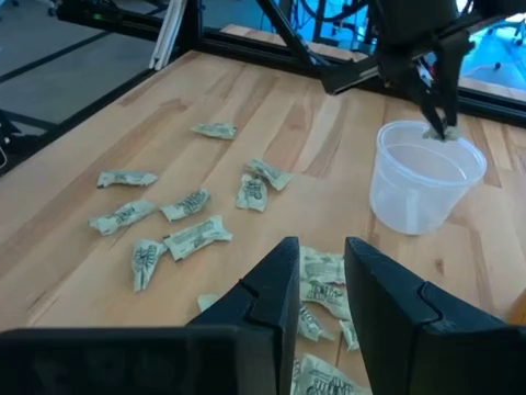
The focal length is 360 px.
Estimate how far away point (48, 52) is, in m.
2.568
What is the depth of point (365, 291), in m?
0.082
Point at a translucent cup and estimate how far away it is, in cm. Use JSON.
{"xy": [413, 176], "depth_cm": 31.2}
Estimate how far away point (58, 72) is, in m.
2.354
